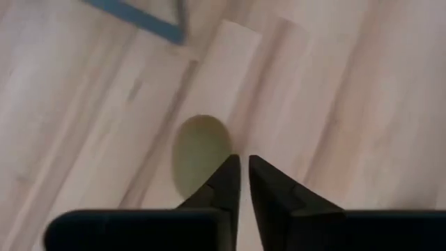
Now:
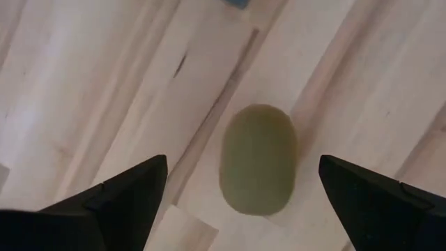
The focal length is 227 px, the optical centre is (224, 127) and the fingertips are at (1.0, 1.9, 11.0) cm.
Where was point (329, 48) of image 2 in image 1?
[249, 71]
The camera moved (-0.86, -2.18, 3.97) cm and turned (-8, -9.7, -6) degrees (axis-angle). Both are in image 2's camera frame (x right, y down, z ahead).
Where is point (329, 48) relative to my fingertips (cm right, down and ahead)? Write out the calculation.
Same point in image 1: (249, 71)
Lens distortion: small
With the camera's turn undone = (249, 71) rotated by (8, 9.7, 6) degrees = (299, 38)
Disparity in x = 299 − 329 = -30 px
Pixels from centre = 299 − 224 = 75 px
Depth = (focal length × move right − pixels from centre × move ahead) ÷ disparity = (227 × (-0.86) − 75 × 3.97) ÷ (-30) = (-195.22 − 297.75) ÷ (-30) = -492.97 ÷ (-30) = 16.4 cm
Right of the camera = (x − centre x) × depth ÷ focal length = (329 − 224) × 16.4 ÷ 227 = 7.6 cm
Down from the camera = (y − centre y) × depth ÷ focal length = (48 − 127) × 16.4 ÷ 227 = -5.7 cm
From the fingertips = (right, down, depth) − fingertips = (7.6, -5.7, 16.4) − (1.0, 1.9, 11.0) = (6.6, -7.6, 5.4) cm
Between the fingers? no
